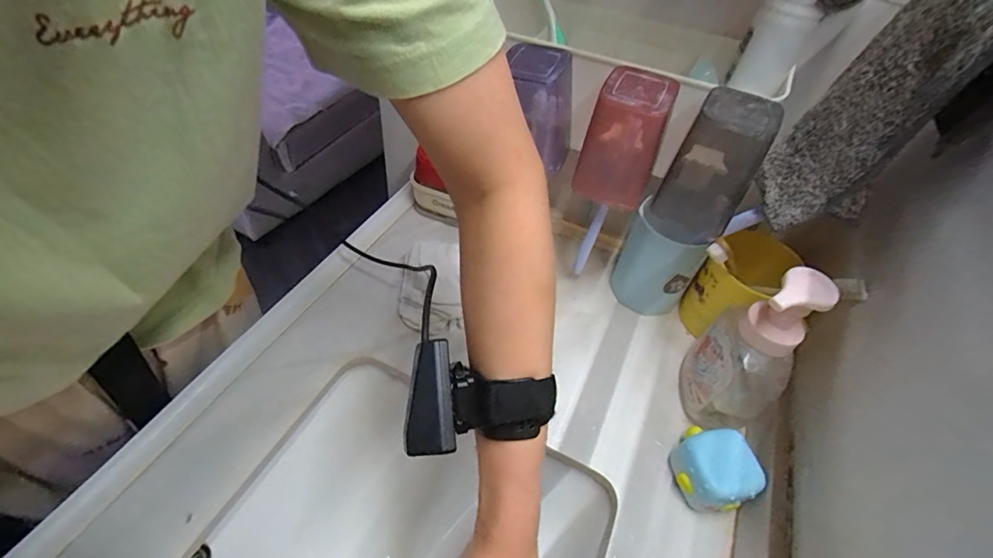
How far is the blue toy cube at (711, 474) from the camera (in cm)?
36.5
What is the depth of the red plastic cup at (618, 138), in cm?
37.2
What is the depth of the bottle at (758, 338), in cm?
37.3
